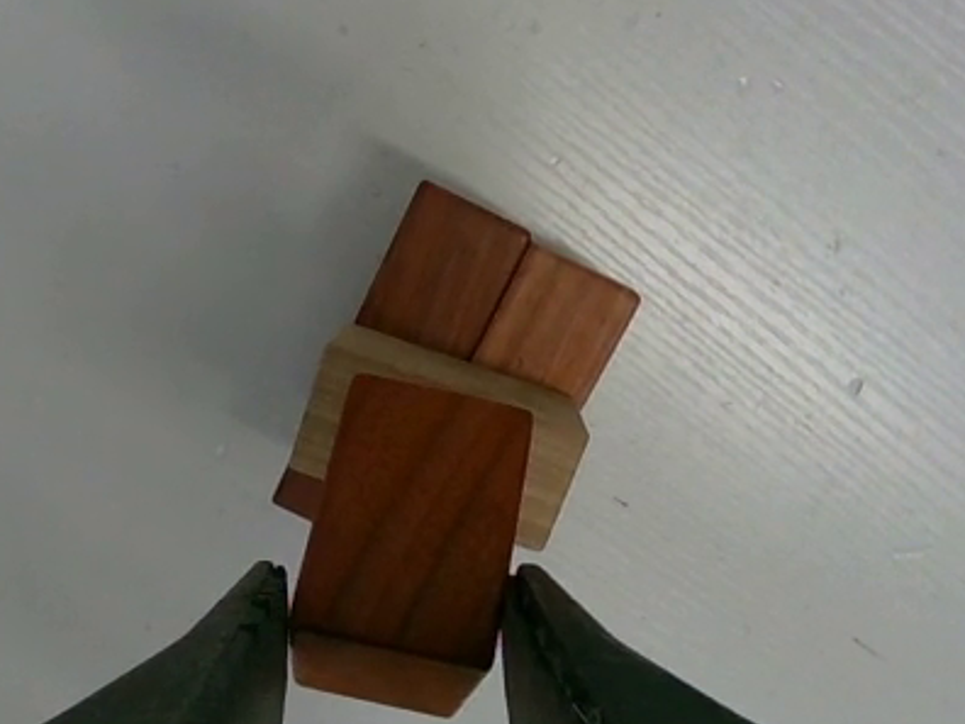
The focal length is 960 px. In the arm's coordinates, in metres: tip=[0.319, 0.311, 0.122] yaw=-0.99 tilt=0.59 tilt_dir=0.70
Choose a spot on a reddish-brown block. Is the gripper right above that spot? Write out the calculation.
Reddish-brown block: at (554, 332)
Going straight down, the gripper lands at: (393, 581)
Gap right in the picture ≈ 0.029 m
Gap up in the picture ≈ 0.025 m
Picture right, in the arm's axes = (cos(yaw), sin(yaw)) = (cos(-0.99), sin(-0.99)) = (0.549, -0.836)
Picture up, in the arm's axes = (-sin(yaw), cos(yaw)) = (0.836, 0.549)
Move = gap right × picture right + gap up × picture up = 0.029 × (0.549, -0.836) + 0.025 × (0.836, 0.549) = (0.037, -0.011) m
Goal = tip + move = (0.319, 0.311) + (0.037, -0.011) = (0.356, 0.300) m
Distance to move = √(0.037² + (-0.011)²) = 0.039 m
Lined up (within 0.02 m)? 0.039 ≥ 0.02, so no
